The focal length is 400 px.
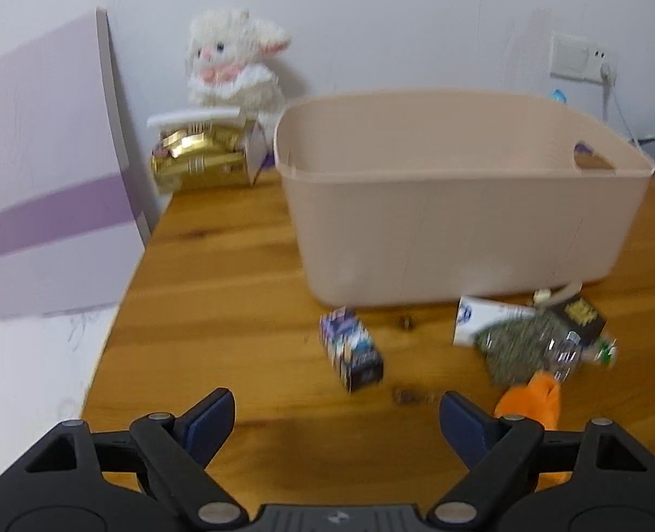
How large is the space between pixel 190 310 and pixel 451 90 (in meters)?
0.335

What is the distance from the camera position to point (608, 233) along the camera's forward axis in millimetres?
257

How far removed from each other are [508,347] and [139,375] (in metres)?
0.264

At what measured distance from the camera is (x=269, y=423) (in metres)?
0.240

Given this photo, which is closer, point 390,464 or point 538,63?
point 390,464

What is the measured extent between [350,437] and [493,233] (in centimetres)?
15.9

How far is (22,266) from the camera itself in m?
0.659

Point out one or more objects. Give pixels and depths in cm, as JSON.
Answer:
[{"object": "bench", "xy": [240, 292], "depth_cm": 34.3}, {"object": "tub", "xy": [462, 202], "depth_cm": 23.1}]

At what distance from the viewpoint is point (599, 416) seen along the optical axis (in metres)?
0.210

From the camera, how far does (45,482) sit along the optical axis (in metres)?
0.055

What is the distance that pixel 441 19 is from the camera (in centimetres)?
58.4

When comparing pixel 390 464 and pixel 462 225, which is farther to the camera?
pixel 462 225

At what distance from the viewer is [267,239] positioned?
0.402m

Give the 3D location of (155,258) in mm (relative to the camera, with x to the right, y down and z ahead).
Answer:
(-181, -10, 399)

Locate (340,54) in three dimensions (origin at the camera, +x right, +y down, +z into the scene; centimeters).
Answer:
(2.0, -36.2, 61.9)

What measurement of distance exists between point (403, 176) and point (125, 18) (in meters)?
0.623

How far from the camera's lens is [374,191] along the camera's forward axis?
22.8cm

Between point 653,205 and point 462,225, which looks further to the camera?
point 653,205
